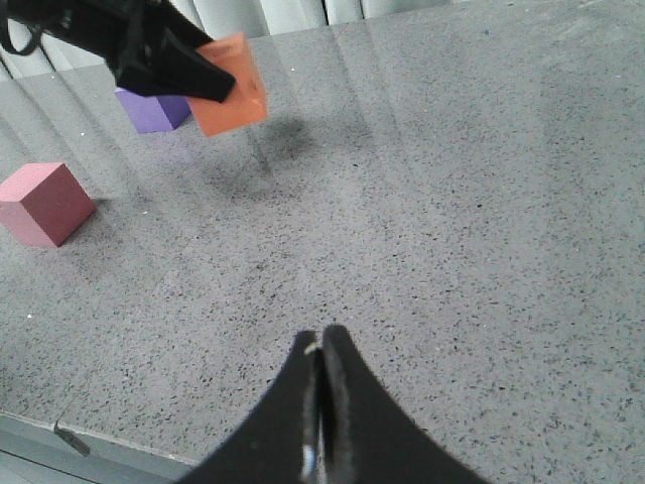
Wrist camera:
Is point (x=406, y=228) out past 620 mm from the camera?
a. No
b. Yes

a

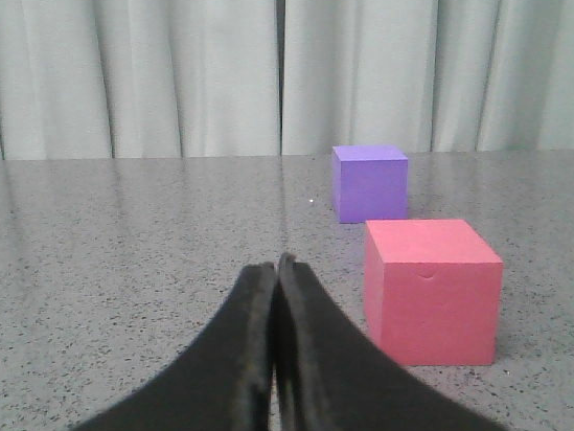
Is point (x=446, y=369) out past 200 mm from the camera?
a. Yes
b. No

a

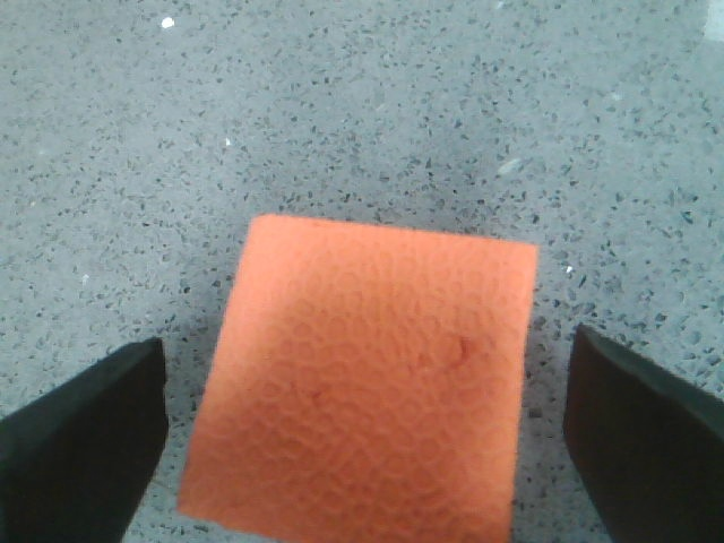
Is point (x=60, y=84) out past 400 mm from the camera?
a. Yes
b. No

b

